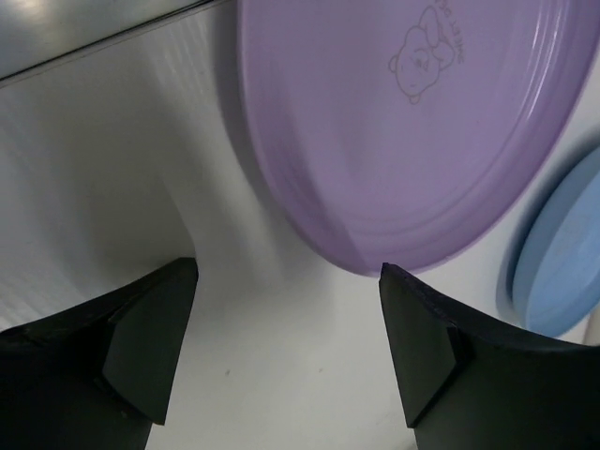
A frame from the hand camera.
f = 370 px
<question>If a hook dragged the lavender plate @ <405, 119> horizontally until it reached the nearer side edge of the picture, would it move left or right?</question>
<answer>right</answer>
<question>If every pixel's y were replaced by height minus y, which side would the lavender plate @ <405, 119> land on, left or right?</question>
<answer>right</answer>
